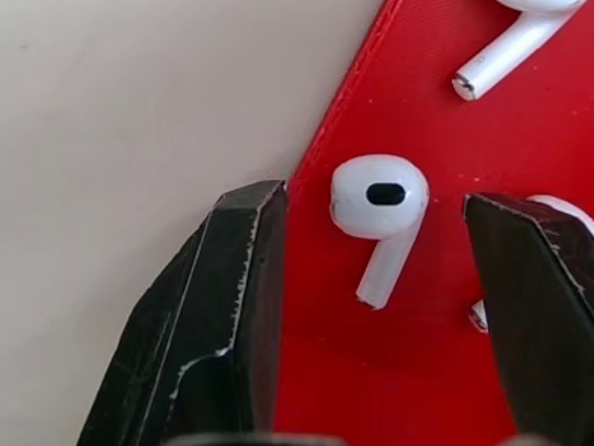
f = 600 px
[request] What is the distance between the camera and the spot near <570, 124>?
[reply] About 0.113 m
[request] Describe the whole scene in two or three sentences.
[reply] Several white wireless earbuds lie on a red surface, with one fully in view between two dark gripper fingers. Another is cut off at the top right, and a third is partly hidden behind the right finger. A plain pale surface fills the left side of the view.
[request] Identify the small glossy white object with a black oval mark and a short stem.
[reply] A wireless earbud
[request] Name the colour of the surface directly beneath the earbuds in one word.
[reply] Red
